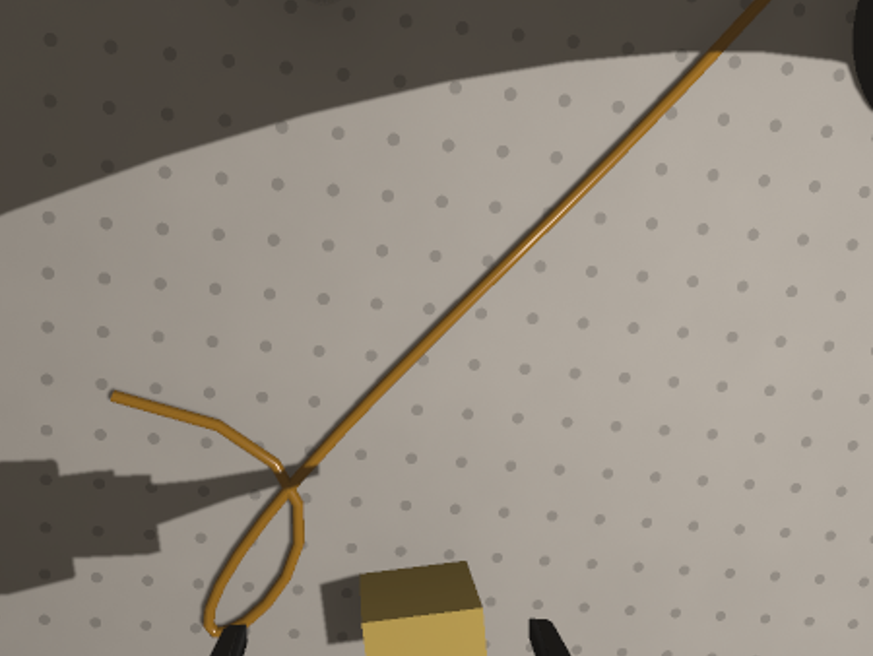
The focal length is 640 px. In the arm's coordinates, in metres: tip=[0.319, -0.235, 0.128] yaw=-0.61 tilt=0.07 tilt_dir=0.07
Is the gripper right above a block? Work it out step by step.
Block: pixel (421, 623)
Going straight down, the gripper lands at: (368, 453)
Error right in the image ≈ 0.017 m
Error up in the image ≈ -0.054 m
Image right, in the arm's axes = (cos(yaw), sin(yaw)) = (cos(-0.61), sin(-0.61)) = (0.820, -0.573)
Image up, in the arm's axes = (-sin(yaw), cos(yaw)) = (0.573, 0.820)
Move = error right × image right + error up × image up = 0.017 × (0.820, -0.573) + (-0.054) × (0.573, 0.820) = (-0.017, -0.054) m
New position = tip + move = (0.319, -0.235) + (-0.017, -0.054) = (0.302, -0.289) m
Distance to move = √((-0.017)² + (-0.054)²) = 0.057 m
Lined up (within 0.02 m)? 0.057 ≥ 0.02, so no
